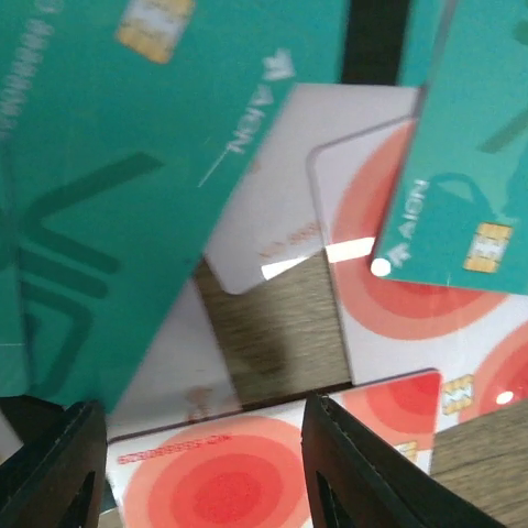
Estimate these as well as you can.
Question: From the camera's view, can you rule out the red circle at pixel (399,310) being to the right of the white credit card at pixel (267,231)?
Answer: no

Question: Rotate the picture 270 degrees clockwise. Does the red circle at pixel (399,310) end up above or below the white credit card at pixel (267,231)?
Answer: above

